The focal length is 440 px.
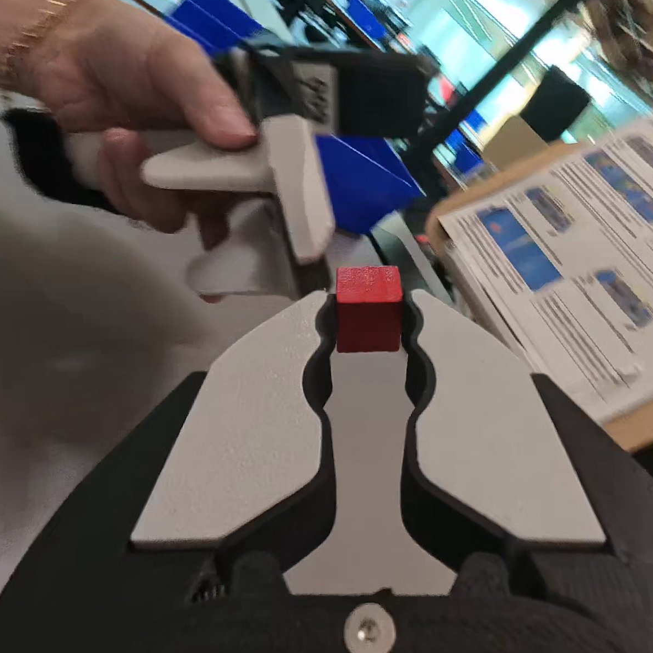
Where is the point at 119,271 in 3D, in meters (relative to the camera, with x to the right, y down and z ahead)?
(-0.132, -0.036, 0.304)

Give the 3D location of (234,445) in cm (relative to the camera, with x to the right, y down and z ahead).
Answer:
(-1.5, 2.1, 8.0)

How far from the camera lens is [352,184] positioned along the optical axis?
0.530 meters

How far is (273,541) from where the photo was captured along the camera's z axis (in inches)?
2.74

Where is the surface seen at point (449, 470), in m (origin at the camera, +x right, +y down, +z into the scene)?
(0.021, 0.024, 0.072)

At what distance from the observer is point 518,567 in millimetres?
61

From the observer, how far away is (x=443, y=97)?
466.7 cm

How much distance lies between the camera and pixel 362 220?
603mm

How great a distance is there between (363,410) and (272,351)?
0.290 metres

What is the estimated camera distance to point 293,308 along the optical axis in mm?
118

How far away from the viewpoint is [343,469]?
1.059ft

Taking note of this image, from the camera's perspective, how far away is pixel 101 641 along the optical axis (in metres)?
0.056

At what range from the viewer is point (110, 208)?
218 mm
